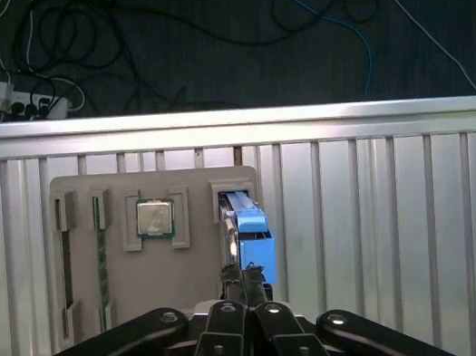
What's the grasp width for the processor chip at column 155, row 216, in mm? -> ~33 mm
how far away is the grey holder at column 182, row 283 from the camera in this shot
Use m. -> ~0.359 m
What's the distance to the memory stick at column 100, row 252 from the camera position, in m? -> ~0.337 m
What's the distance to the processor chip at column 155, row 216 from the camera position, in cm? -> ~34.5 cm
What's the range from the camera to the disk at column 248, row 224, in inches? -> ~8.1 in
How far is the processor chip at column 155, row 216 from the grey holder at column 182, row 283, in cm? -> ~7.5 cm
